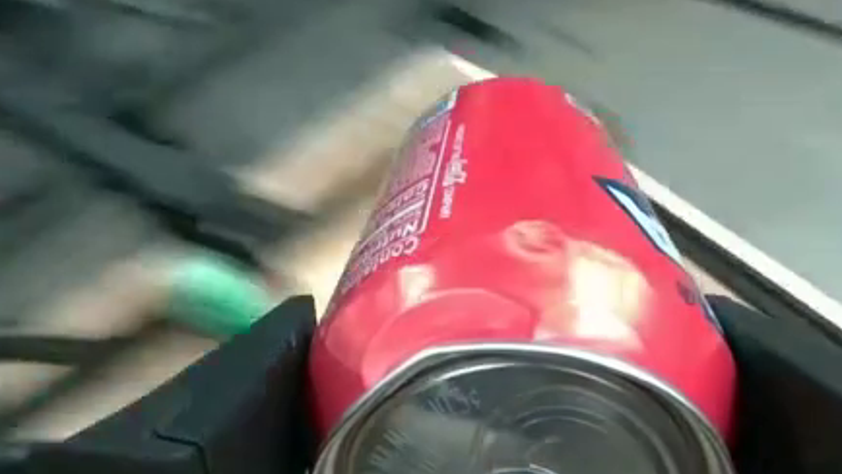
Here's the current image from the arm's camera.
Give the straight-line distance between the red soda can at (522, 372) and the tool tip.
1.4 in, roughly.
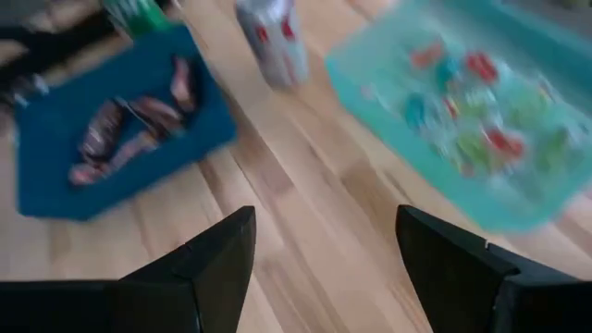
Give the straight-line distance between the teal basket at (537, 46) and the tool tip.
13.7 in, roughly.
